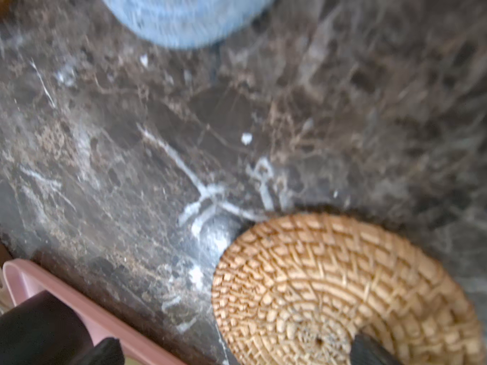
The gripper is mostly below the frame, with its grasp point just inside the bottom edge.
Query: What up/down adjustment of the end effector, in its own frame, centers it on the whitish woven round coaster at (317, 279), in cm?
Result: up: 2.2
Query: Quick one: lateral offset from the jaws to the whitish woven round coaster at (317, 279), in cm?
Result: right: 3.2
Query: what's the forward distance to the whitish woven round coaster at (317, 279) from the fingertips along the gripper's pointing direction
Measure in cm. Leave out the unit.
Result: 1.3
